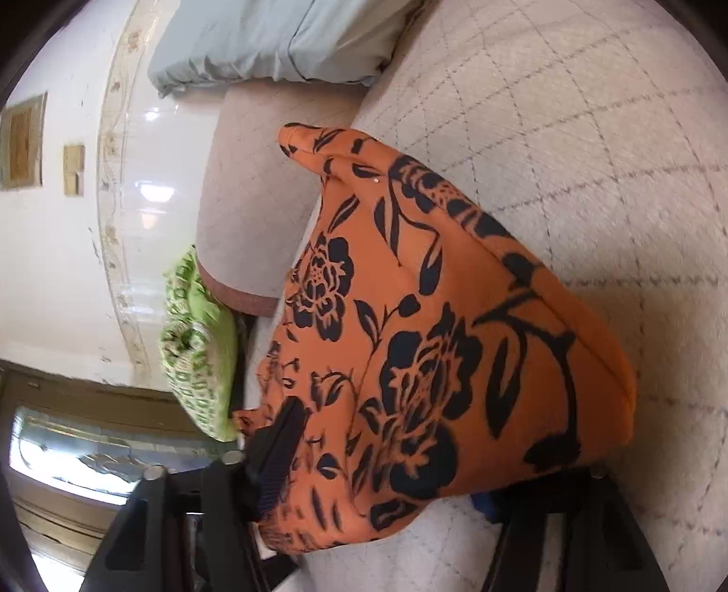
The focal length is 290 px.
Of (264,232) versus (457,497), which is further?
(264,232)

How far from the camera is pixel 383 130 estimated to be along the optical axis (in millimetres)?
230

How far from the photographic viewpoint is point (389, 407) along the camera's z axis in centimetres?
11.3

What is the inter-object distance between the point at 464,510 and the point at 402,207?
13.3 cm

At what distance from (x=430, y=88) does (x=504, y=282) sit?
0.590ft

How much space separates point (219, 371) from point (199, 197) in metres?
0.477

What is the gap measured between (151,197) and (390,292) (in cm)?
83.7

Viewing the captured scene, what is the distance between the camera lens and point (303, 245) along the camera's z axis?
0.436 m

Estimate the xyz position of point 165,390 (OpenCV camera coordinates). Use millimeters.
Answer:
(-983, 433, 1109)

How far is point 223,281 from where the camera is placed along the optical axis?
52.4cm

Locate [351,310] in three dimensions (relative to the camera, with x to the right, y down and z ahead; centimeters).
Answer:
(-0.7, 0.8, 15.4)

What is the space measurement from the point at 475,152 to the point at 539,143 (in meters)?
0.039

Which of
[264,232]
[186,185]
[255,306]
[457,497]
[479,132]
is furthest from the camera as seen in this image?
[186,185]

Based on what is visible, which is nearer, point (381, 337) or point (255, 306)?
point (381, 337)

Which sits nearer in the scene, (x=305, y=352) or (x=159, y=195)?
(x=305, y=352)

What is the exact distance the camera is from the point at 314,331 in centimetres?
19.2

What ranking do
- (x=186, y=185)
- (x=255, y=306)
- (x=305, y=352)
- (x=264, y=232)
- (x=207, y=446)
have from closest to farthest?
(x=305, y=352) → (x=264, y=232) → (x=255, y=306) → (x=186, y=185) → (x=207, y=446)

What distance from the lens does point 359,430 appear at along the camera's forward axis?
129mm

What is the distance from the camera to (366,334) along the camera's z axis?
140 millimetres

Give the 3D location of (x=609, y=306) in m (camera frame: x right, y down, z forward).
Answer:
(0.076, 0.001, 0.065)

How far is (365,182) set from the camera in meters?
0.129

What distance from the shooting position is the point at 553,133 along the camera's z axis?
8.5 cm

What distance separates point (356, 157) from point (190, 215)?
2.533ft
